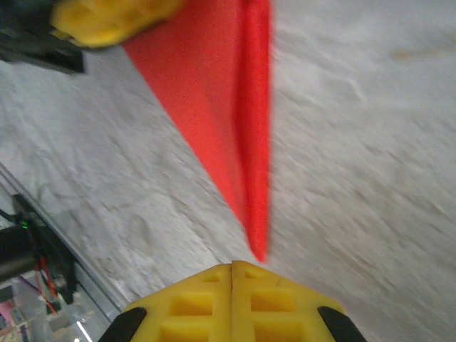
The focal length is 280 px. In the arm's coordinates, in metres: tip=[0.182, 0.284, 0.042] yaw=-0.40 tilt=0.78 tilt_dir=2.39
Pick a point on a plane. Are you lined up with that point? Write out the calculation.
Plane: at (239, 107)
Spot straight below the gripper: (277, 248)
Gap right in the picture ≈ -0.015 m
Gap up in the picture ≈ 0.057 m
Picture right, in the arm's axes = (cos(yaw), sin(yaw)) = (cos(-0.40), sin(-0.40)) = (0.921, -0.389)
Picture up, in the arm's axes = (-sin(yaw), cos(yaw)) = (0.389, 0.921)
Move = gap right × picture right + gap up × picture up = -0.015 × (0.921, -0.389) + 0.057 × (0.389, 0.921) = (0.008, 0.058) m
Target = tip + move = (0.182, 0.284) + (0.008, 0.058) = (0.190, 0.342) m
Length of the move = √(0.008² + 0.058²) = 0.059 m
Lined up (within 0.02 m)? 0.059 ≥ 0.02, so no
